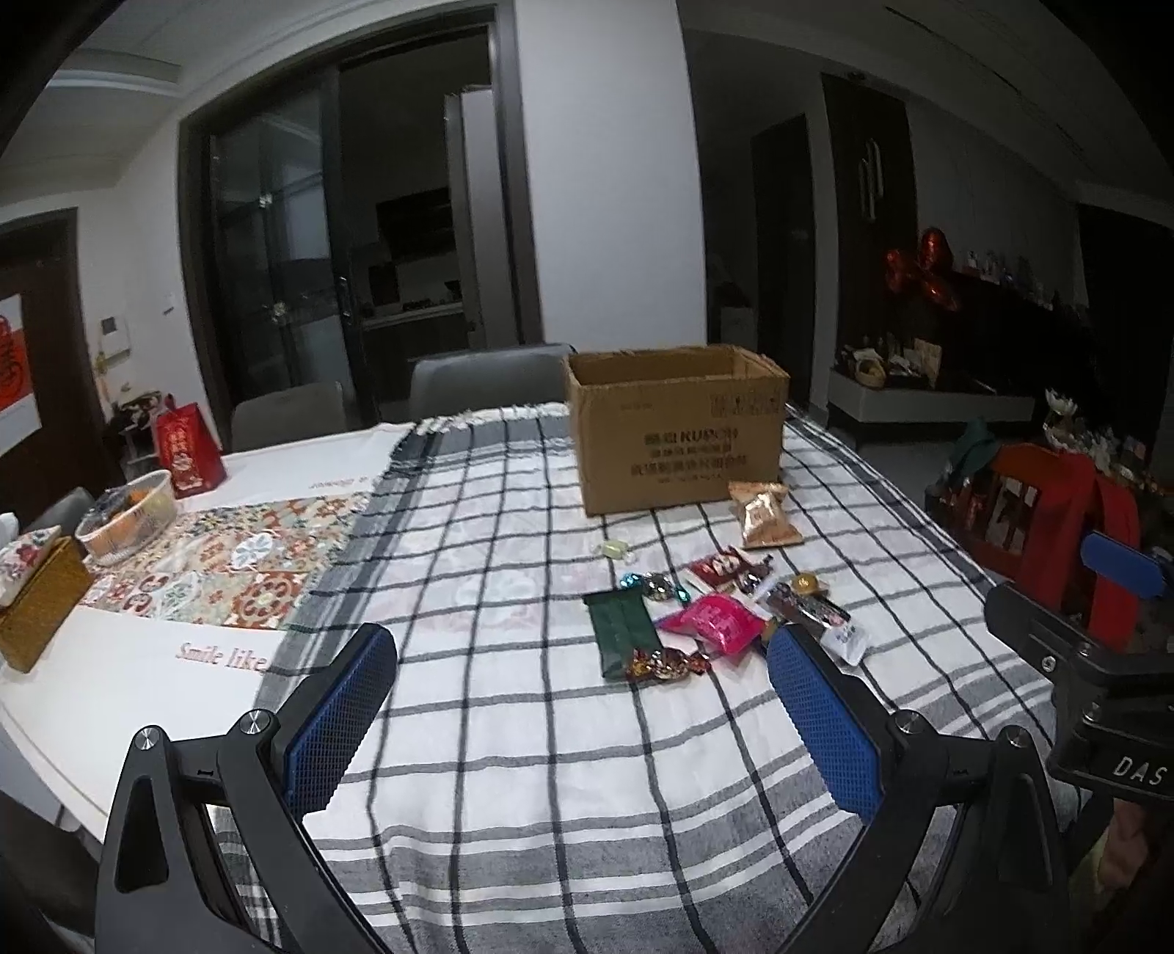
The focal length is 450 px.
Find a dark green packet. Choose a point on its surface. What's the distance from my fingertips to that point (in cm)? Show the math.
Where the fingertips would meet: at (580, 616), depth ≈ 13.1 cm
Dark green packet: at (621, 621), depth ≈ 34.2 cm
Ahead = object depth − fingertip depth = 34.2 − 13.1 = 21.1 cm
Right of the fingertips ≈ 3.2 cm
Down from the fingertips ≈ 6.0 cm
Total distance = √(ahead² + right² + down²) = √(21.1² + 3.2² + 6.0²) = 22.2 cm
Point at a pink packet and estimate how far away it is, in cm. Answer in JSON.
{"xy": [715, 617], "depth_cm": 31.1}
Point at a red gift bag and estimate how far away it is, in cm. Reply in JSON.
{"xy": [205, 465], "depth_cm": 67.2}
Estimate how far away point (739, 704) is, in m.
0.27
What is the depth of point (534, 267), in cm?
138.4
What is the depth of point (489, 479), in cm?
60.1
